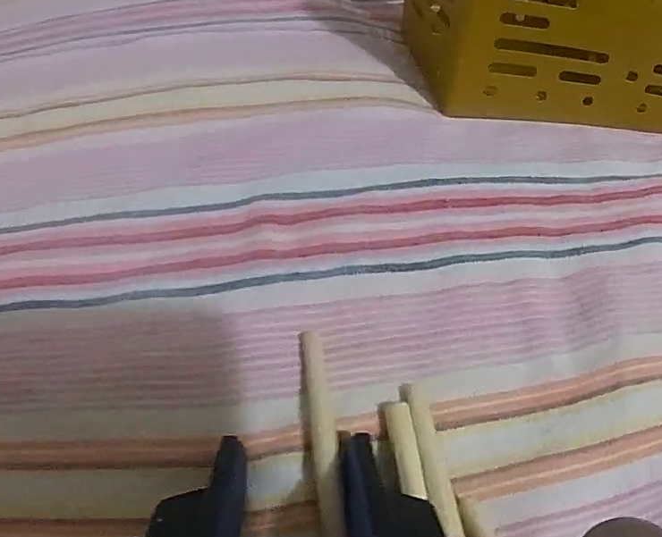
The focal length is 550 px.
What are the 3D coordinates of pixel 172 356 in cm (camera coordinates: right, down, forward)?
(-3.9, 2.1, 13.2)

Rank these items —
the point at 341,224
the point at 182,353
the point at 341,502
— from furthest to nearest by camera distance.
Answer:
the point at 341,224
the point at 182,353
the point at 341,502

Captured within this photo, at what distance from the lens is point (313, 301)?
0.144m

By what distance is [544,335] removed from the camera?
143 mm

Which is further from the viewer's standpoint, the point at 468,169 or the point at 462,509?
the point at 468,169

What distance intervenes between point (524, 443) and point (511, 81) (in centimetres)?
13.4

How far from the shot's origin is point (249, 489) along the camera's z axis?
0.113m

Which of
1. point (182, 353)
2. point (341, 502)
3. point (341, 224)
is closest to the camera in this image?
point (341, 502)

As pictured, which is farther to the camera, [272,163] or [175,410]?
[272,163]

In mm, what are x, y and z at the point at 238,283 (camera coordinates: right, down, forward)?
(-25, 4, 146)

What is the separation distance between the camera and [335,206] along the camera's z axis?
0.165 m

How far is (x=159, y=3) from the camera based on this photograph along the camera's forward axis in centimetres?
24.3

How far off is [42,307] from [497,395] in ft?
0.402

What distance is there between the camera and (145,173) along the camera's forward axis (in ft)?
0.556

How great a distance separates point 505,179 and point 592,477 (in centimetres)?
10.1

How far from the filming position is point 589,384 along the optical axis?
134 millimetres

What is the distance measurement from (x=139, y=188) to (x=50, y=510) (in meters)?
0.100

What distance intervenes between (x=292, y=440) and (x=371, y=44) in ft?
0.577

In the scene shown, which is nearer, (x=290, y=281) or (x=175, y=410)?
(x=175, y=410)

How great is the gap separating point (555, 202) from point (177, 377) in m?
0.131

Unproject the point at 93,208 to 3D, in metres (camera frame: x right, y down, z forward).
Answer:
(-0.073, -0.020, 0.159)

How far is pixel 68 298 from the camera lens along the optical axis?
13.9 centimetres

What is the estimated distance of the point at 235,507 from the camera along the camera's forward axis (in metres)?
0.092
